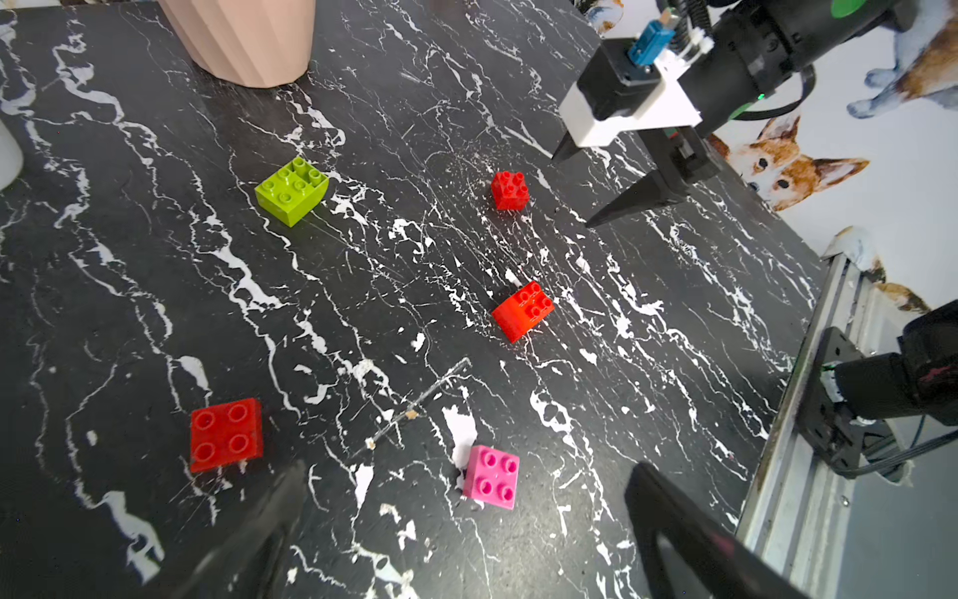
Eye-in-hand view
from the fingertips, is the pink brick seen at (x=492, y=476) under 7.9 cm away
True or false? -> false
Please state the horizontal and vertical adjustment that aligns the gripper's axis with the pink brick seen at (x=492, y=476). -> 1.7 cm to the right, 12.2 cm down
